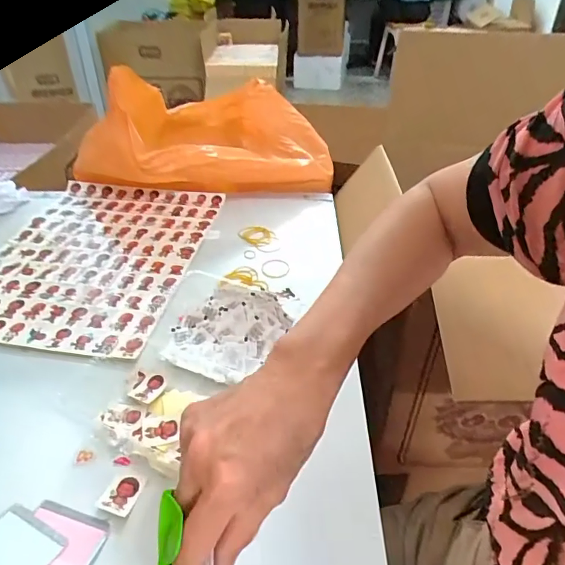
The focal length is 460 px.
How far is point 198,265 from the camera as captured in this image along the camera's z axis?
67.9 centimetres

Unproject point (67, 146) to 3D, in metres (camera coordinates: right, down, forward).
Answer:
(-0.490, -0.309, 1.052)

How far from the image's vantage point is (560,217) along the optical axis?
0.933 ft

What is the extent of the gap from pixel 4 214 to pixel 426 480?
0.861 meters

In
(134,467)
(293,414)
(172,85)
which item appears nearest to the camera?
(293,414)

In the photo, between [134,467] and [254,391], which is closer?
[254,391]

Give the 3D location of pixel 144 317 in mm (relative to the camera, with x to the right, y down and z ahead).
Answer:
(-174, 44, 583)

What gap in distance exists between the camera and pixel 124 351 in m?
0.532

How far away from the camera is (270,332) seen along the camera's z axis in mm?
534

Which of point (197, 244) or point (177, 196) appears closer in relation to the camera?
point (197, 244)

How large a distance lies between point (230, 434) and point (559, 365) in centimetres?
18.7

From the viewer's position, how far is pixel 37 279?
0.644 m

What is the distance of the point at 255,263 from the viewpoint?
694 mm

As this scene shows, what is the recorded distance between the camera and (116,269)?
26.18 inches

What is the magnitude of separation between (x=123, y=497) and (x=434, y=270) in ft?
1.076

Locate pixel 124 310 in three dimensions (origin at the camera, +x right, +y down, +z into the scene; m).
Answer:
(-0.204, 0.036, 0.595)

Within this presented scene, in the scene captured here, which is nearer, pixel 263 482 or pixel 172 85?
pixel 263 482

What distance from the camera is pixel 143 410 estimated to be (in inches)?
18.41

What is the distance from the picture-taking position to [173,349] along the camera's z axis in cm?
53.4

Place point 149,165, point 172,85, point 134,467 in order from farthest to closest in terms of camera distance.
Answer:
point 172,85
point 149,165
point 134,467

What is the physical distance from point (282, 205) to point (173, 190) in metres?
0.201

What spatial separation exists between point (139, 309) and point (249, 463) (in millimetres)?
401

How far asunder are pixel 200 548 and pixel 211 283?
35.9 cm
